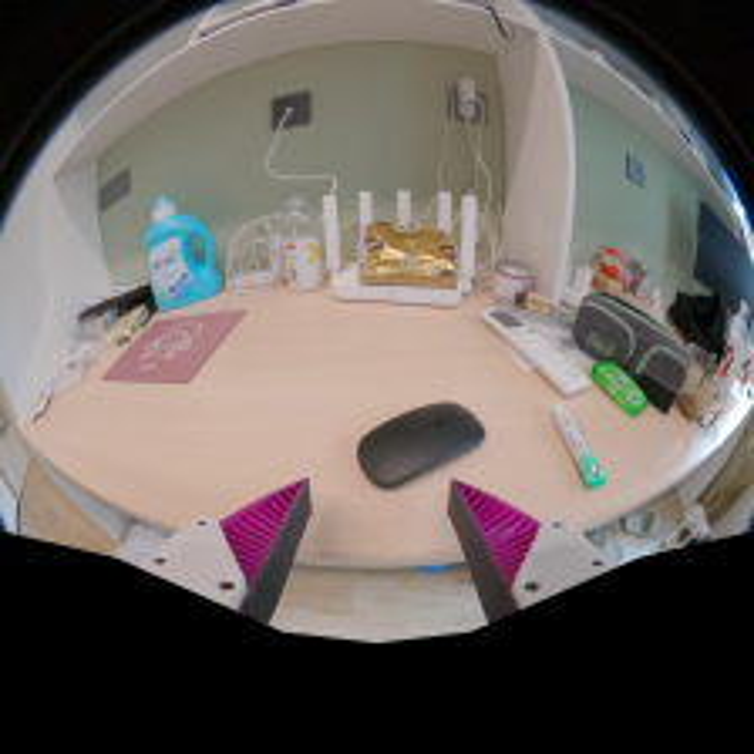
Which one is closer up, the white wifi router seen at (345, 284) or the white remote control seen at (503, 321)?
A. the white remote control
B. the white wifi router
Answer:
A. the white remote control
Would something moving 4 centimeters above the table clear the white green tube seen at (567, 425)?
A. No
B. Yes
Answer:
B. Yes
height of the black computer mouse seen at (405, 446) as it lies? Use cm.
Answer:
2.3 centimeters
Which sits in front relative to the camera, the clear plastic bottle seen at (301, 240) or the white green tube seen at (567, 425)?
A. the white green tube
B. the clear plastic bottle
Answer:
A. the white green tube
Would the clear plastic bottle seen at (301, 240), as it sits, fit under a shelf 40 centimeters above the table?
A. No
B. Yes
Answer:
B. Yes
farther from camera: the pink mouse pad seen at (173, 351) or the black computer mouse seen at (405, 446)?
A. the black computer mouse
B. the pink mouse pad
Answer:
B. the pink mouse pad
